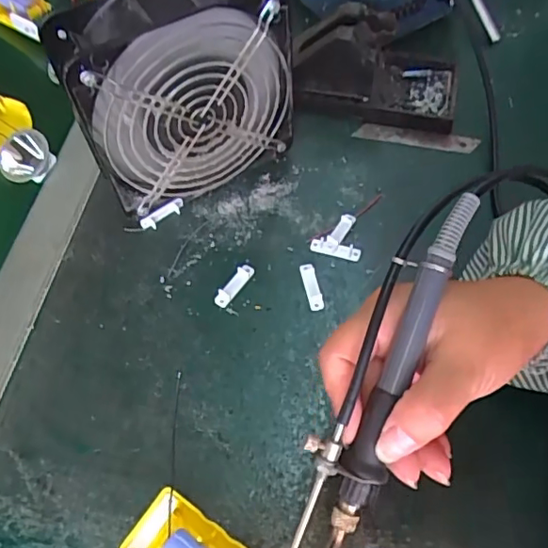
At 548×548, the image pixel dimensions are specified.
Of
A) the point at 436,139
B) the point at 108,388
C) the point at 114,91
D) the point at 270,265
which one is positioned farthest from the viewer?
the point at 436,139

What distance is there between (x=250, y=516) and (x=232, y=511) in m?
0.011

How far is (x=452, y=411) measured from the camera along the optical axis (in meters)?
0.230

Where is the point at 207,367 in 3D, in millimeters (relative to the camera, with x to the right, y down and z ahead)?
(-44, 62, 365)

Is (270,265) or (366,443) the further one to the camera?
(270,265)

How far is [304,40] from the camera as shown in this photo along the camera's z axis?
0.477m

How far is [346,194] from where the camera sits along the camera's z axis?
17.12 inches

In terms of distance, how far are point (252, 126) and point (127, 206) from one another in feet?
0.365

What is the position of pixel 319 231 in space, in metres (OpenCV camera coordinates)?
(0.035, -0.033, 0.423)

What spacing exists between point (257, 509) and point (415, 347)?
14.7 centimetres

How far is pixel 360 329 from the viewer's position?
25.0 centimetres

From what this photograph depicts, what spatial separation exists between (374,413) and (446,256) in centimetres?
7.6

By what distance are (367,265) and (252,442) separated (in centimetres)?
14.9

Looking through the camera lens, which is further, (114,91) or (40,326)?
(40,326)

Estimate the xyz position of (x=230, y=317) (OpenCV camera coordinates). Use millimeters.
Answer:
(-31, 31, 383)

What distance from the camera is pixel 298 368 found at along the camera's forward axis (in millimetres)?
360

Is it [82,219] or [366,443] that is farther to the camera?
[82,219]

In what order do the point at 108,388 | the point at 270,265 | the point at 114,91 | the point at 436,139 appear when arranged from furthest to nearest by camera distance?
the point at 436,139 → the point at 270,265 → the point at 108,388 → the point at 114,91

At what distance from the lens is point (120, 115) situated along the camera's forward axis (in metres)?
0.341

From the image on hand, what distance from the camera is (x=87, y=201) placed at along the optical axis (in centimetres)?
44.1

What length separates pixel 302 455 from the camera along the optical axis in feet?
1.084

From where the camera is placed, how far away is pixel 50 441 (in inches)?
13.50

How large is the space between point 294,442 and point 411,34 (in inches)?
15.76
